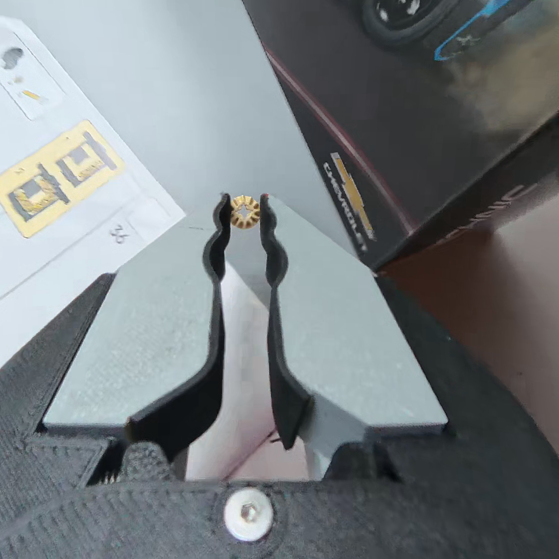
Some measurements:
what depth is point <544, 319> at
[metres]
about 0.193 metres
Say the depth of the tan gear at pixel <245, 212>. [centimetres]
about 14.8 centimetres
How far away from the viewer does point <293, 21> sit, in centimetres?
about 16.6 centimetres
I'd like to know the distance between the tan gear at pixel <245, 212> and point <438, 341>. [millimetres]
about 87 millimetres
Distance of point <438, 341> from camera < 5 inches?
yes
